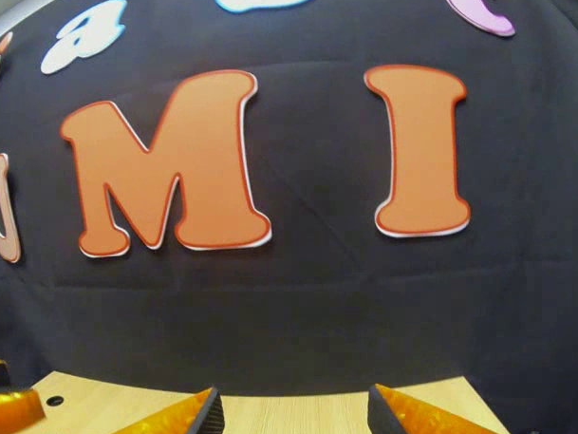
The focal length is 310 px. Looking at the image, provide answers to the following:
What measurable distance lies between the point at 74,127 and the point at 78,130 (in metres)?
0.01

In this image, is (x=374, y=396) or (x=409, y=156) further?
(x=409, y=156)

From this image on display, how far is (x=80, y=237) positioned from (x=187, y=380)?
0.37 meters

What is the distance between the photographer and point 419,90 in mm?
390

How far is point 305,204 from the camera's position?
428 millimetres

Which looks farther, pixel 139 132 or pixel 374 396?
pixel 139 132

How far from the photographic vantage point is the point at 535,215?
0.40 meters

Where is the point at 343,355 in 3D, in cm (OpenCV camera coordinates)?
(9.5, 26.6, 46.5)

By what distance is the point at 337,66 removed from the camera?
396 mm

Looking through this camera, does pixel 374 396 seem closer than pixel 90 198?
Yes

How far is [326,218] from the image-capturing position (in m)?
0.43

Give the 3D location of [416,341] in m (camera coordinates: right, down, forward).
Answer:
(0.224, 0.237, 0.454)

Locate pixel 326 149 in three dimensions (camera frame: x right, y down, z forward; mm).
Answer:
(51, -108, 415)

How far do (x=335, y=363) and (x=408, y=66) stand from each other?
1.852ft

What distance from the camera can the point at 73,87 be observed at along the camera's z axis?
0.42m

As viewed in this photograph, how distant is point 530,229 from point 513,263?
0.07m

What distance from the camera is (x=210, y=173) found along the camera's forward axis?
42.6cm

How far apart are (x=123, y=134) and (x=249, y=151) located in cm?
21.0

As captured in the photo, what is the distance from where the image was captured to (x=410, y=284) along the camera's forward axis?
438mm

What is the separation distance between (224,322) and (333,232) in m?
0.24

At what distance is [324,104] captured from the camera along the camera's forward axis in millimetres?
406
